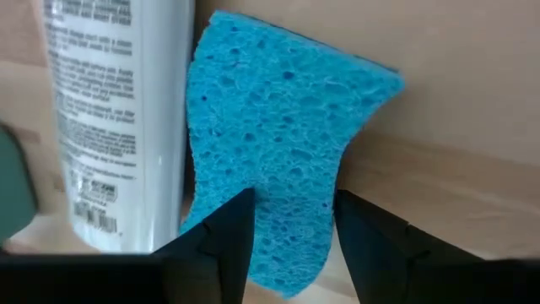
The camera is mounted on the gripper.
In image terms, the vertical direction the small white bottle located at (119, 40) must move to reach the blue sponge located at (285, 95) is down.
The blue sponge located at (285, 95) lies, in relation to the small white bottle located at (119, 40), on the right side of it in the image.
